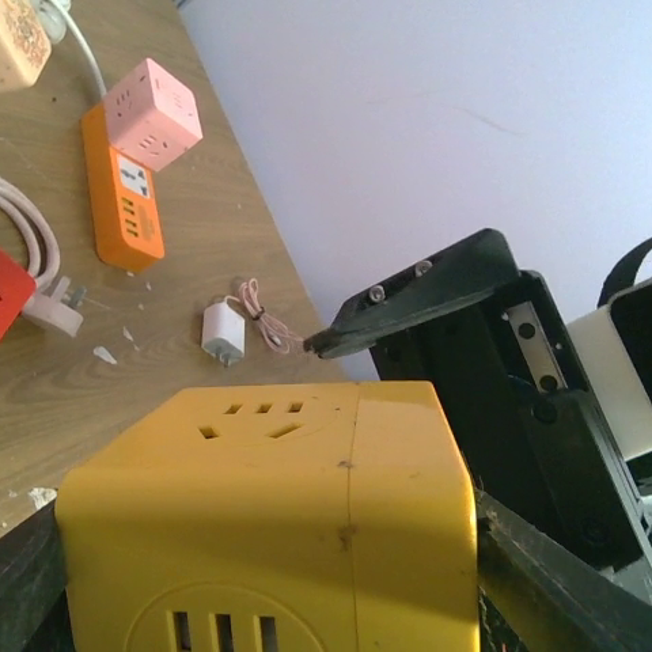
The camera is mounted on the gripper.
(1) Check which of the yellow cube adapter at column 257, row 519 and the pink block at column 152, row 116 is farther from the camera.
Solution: the pink block
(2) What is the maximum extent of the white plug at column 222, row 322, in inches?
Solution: 2.3 in
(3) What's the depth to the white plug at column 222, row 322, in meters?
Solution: 0.511 m
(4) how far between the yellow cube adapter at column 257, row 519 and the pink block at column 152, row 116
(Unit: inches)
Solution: 17.0 in
